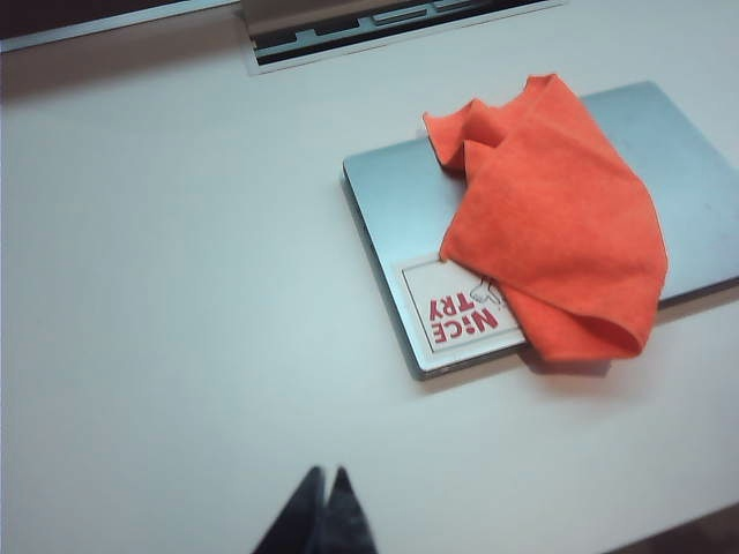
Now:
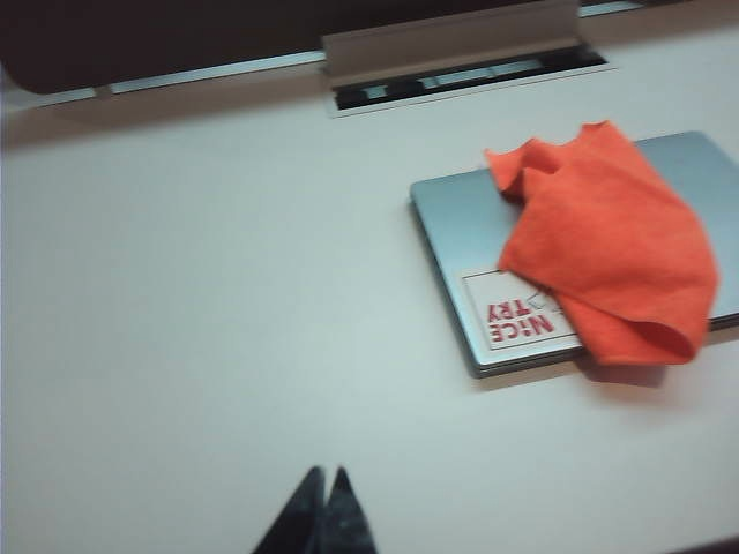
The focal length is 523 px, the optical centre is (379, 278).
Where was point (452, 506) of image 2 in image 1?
[398, 526]
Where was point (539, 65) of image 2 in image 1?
[484, 0]
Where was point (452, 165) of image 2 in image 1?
[388, 130]
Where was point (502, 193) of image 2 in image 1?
[443, 167]
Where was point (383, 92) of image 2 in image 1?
[312, 38]
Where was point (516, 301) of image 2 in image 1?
[459, 295]
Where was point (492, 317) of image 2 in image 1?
[434, 315]
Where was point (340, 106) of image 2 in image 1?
[260, 61]
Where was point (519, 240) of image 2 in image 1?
[460, 227]
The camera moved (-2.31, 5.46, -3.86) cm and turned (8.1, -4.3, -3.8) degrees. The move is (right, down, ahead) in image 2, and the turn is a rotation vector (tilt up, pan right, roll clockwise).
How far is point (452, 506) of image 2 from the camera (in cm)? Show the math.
In image 1: (398, 526)
Lens distortion: small
With the camera's turn undone = (398, 526) rotated by (-8.1, 4.3, 3.8) degrees = (420, 627)
Parallax in y = 627 - 506 = 121 px
Pixels from centre = 627 - 278 = 349 px
Depth = (focal length * move down - pixels from centre * move ahead) / parallax = (523 * 5.46 - 349 * (-3.86)) / 121 = (2855.58 - (-1347.14)) / 121 = 4202.72 / 121 = 34.7 cm
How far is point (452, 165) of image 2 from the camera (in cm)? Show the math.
In image 1: (388, 130)
Lens distortion: small
With the camera's turn undone = (388, 130) rotated by (-8.1, 4.3, 3.8) degrees = (434, 209)
Parallax in y = 209 - 165 = 44 px
Pixels from centre = 209 - 278 = -69 px
Depth = (focal length * move down - pixels from centre * move ahead) / parallax = (523 * 5.46 - (-69) * (-3.86)) / 44 = (2855.58 - 266.34) / 44 = 2589.24 / 44 = 58.8 cm
